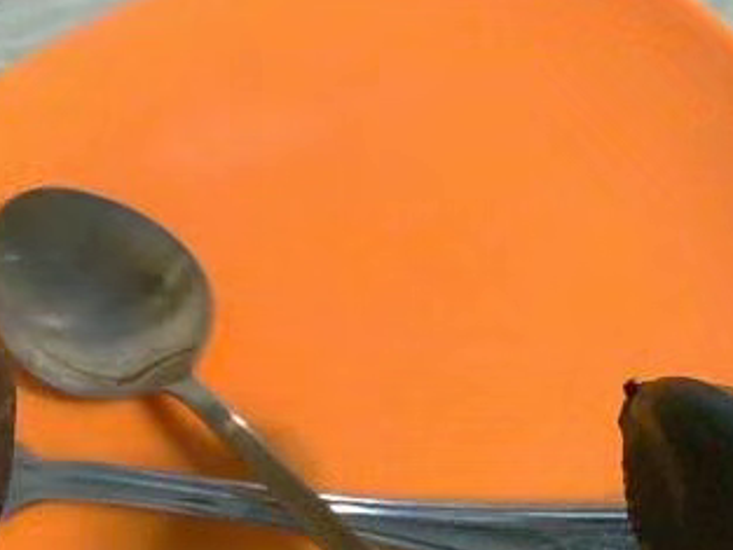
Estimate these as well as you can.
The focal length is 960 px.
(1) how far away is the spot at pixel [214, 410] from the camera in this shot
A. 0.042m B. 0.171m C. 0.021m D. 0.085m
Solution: B
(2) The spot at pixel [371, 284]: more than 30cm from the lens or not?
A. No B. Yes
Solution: A
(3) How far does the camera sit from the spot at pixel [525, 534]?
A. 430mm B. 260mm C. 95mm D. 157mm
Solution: D
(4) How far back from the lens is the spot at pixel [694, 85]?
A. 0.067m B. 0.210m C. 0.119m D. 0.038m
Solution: B
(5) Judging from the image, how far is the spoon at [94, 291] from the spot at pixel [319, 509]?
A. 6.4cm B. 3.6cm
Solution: A
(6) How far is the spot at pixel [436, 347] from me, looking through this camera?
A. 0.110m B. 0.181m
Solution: B
